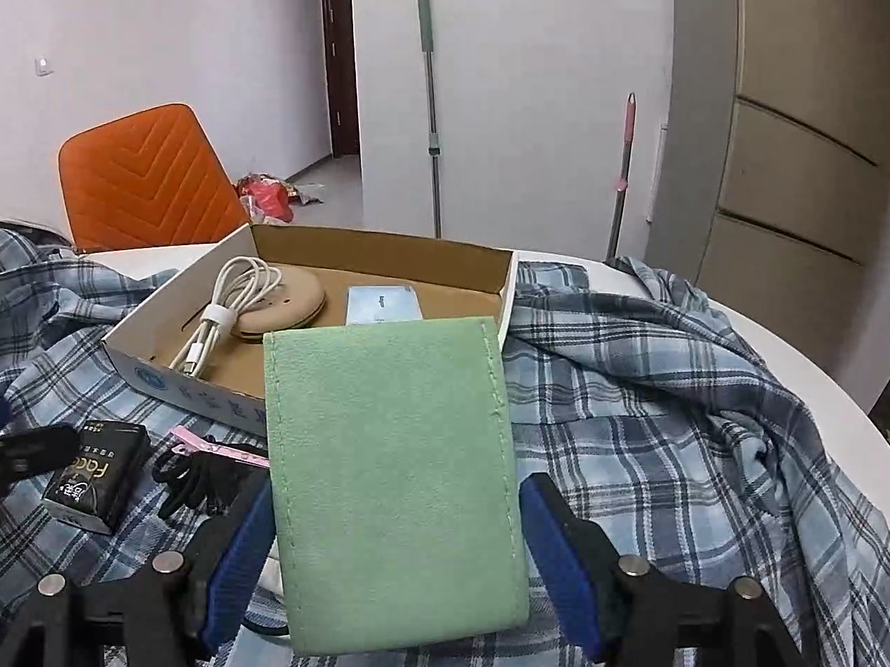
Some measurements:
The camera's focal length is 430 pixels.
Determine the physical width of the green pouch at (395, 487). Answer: 67 mm.
